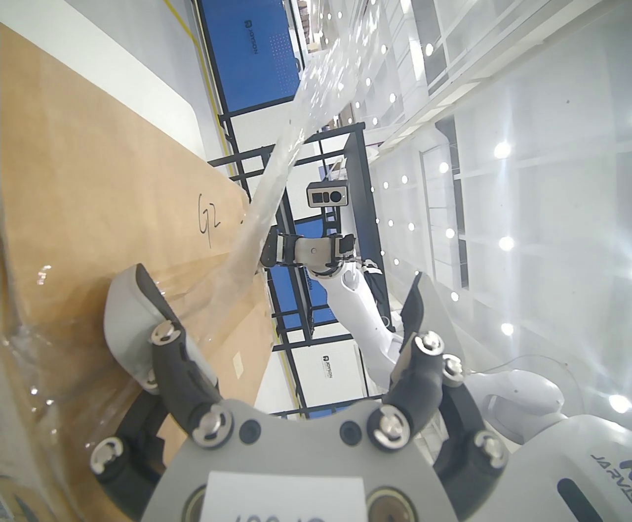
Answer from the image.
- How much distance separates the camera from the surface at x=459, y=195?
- 436.9 cm
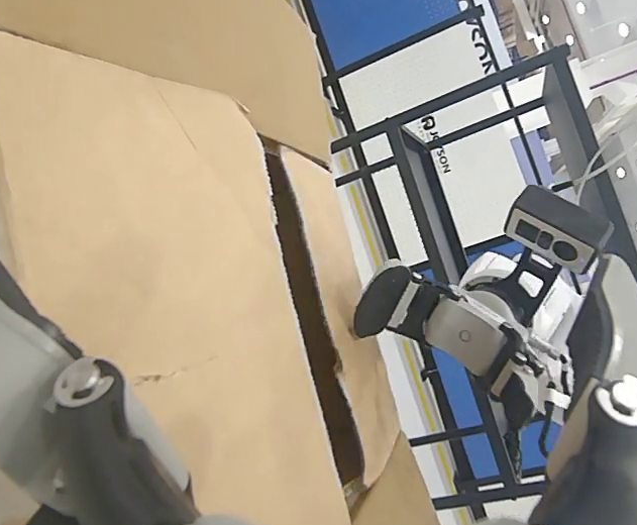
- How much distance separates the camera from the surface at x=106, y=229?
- 16.4 cm
